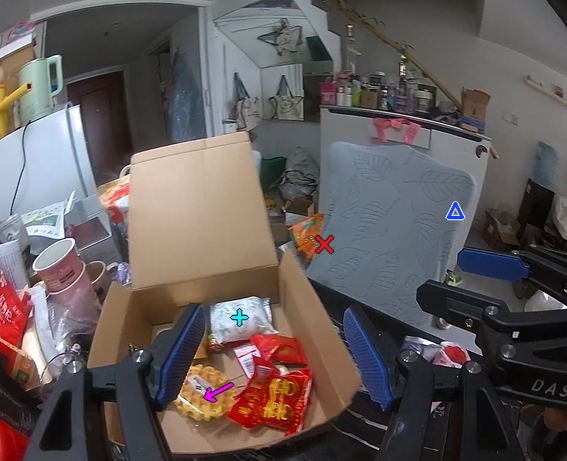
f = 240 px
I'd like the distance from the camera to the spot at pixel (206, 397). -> It's about 8.3 in away.
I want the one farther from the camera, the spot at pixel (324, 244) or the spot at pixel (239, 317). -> I'd go with the spot at pixel (324, 244).
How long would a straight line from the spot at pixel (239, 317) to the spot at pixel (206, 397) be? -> Around 4.8 in, point to point.
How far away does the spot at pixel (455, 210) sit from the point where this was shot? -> Its depth is about 20.5 in.
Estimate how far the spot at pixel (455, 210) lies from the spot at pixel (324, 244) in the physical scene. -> 15.8 in or so.
